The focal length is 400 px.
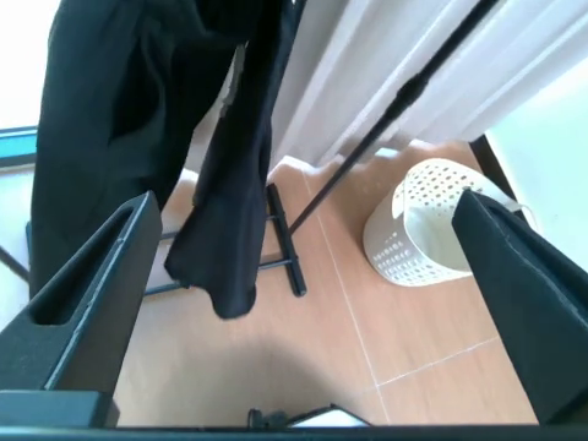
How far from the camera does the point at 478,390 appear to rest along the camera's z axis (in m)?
1.407

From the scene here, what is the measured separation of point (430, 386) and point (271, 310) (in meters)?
0.604

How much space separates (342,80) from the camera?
1.097 meters

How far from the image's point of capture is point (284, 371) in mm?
1246

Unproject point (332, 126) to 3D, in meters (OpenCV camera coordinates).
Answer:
(0.123, -0.306, 1.309)

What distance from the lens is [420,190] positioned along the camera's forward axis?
1493 millimetres

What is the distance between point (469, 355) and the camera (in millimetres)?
1450

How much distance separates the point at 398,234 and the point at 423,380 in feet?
1.783

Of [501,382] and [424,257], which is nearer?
[424,257]

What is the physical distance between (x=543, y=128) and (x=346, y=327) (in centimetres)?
106.1

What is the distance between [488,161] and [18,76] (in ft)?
5.815

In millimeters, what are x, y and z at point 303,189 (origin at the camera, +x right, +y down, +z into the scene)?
(32, -119, 1513)

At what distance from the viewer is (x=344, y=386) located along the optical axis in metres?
1.283

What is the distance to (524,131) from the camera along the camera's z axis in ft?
5.286

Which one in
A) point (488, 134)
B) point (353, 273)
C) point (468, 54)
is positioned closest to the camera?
point (468, 54)

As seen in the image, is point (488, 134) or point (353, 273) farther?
point (488, 134)

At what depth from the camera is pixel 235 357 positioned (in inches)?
47.96

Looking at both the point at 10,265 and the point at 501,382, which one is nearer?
the point at 10,265

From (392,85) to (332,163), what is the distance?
48.8 centimetres

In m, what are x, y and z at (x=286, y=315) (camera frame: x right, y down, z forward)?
(-0.028, 0.310, 1.311)

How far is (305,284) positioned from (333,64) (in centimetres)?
70.9

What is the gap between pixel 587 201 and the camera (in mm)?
1416

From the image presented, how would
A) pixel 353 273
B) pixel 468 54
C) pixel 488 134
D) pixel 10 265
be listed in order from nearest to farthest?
pixel 10 265, pixel 468 54, pixel 353 273, pixel 488 134
